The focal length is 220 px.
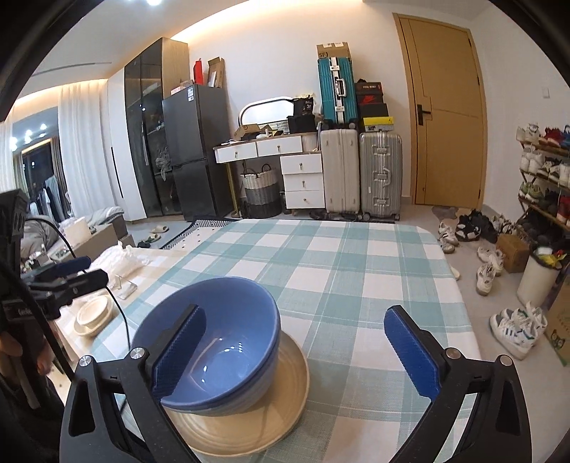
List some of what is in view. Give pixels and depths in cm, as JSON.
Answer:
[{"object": "cream plate", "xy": [261, 430], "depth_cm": 18.0}]

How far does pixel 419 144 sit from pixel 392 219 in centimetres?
94.9

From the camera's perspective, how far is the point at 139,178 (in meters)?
2.425

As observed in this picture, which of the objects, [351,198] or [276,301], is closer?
[276,301]

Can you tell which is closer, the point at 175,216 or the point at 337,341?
the point at 337,341

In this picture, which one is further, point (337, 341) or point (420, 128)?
point (420, 128)

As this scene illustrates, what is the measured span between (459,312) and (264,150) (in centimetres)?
191.1

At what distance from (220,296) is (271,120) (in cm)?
232.7

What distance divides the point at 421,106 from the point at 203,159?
92.92 inches

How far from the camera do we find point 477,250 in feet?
3.838

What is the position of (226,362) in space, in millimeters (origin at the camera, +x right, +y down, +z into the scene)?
(-89, 150, 244)

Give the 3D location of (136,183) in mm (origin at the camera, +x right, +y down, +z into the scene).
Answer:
(-2301, -912, 2463)

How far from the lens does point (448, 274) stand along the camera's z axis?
40.8cm

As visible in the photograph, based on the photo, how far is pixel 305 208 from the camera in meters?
2.150

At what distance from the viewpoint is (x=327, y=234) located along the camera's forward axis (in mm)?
645

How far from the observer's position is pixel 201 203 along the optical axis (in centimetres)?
226.7

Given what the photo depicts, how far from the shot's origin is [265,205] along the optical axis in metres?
2.156

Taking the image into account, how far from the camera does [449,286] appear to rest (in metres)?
0.372
